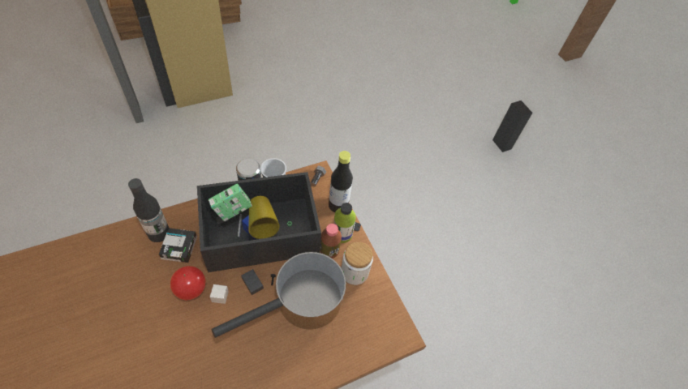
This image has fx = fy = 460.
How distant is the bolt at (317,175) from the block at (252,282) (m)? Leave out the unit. 0.39
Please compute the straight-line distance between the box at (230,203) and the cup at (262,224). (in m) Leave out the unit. 0.12
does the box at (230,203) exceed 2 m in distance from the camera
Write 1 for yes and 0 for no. 0
